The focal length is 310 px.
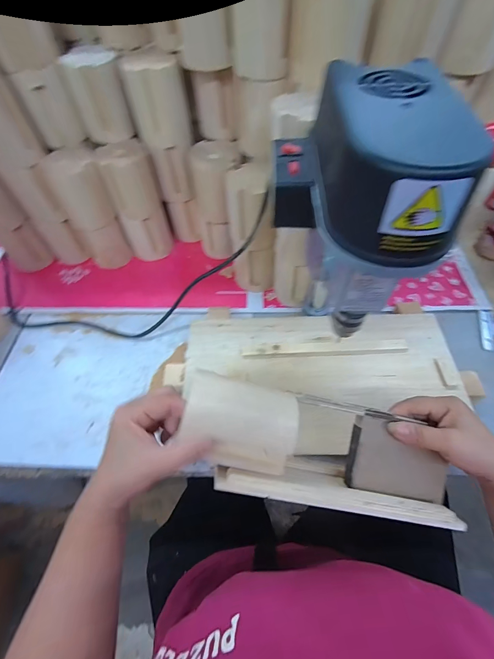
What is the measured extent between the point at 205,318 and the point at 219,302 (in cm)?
8.6

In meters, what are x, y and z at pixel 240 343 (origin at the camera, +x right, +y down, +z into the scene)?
(-0.010, 0.021, 0.475)

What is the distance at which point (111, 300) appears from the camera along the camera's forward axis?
0.586 metres

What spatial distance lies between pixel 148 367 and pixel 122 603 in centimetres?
82.9

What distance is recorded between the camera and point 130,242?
0.608 meters

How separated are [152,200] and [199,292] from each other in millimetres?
182

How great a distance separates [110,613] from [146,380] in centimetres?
27.9

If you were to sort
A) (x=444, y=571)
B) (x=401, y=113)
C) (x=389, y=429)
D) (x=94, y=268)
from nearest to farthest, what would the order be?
(x=401, y=113) → (x=389, y=429) → (x=444, y=571) → (x=94, y=268)

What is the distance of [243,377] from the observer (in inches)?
17.59

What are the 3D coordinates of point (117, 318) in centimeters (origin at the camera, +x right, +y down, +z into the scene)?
(-23.1, -2.0, 56.1)

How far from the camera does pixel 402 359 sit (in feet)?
1.504

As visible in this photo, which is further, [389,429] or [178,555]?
[178,555]

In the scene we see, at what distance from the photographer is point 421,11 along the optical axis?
1.013 ft

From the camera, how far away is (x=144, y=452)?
10.09 inches

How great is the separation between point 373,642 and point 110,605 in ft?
0.676

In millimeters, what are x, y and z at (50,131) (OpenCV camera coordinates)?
(-305, -308, 487)

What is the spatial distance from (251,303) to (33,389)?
14.55 inches

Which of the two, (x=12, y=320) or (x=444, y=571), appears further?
(x=12, y=320)

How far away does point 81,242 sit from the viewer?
1.952 ft

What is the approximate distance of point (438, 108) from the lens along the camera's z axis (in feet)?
0.629

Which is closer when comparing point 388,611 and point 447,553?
point 388,611

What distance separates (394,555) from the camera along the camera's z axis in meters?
0.472

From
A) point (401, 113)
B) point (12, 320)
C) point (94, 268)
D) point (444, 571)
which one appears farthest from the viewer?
point (94, 268)
